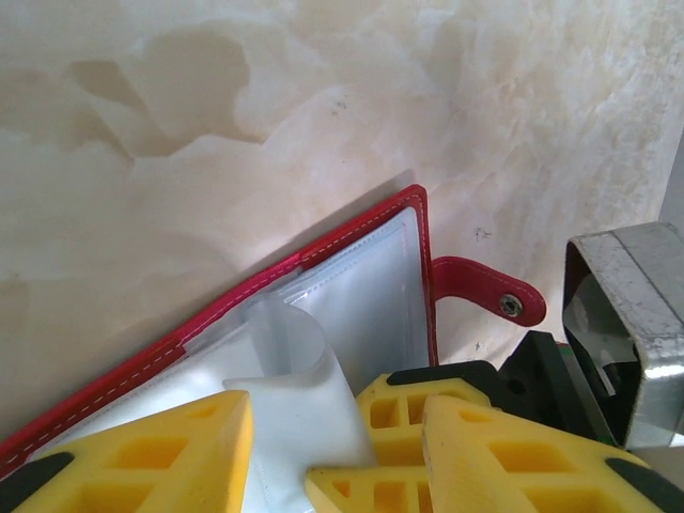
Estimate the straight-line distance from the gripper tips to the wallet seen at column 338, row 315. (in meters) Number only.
0.061

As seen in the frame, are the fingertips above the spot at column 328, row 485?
yes

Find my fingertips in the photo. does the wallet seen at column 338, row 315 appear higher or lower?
higher

